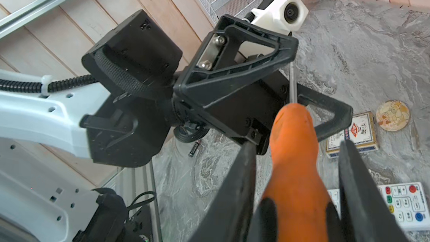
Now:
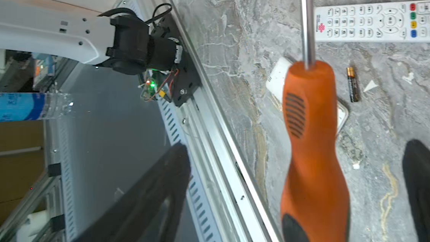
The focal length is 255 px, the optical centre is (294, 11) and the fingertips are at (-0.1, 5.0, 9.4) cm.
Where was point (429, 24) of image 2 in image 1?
[404, 207]
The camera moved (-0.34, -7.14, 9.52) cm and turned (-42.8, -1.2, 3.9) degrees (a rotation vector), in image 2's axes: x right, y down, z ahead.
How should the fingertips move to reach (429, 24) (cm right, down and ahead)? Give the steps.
Same point in image 1: (404, 207)
Lens distortion: small, but non-square pixels can throw off triangulation
Depth ≈ 30.5 cm
Right of the camera ≈ 16.3 cm
Down from the camera ≈ 1.4 cm
Offset = (right, down, depth) - fingertips = (16.3, 1.4, 30.5) - (-0.1, 5.0, 9.4) = (16.4, -3.6, 21.1) cm
Is that point where the fingertips would close? no
